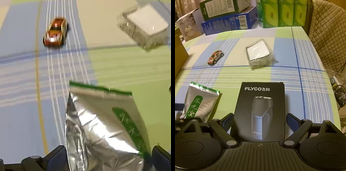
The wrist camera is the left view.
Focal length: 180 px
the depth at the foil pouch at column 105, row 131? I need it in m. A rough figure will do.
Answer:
Estimated at 0.13 meters.
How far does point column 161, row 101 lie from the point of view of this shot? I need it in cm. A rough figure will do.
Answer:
The camera is 22 centimeters from point column 161, row 101.
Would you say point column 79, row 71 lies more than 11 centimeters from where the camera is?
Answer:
yes
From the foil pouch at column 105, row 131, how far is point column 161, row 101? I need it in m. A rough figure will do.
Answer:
Looks like 0.12 meters.
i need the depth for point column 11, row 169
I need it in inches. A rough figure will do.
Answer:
I'd say 3 inches.
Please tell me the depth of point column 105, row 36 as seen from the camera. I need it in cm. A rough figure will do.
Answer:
I'd estimate 29 centimeters.
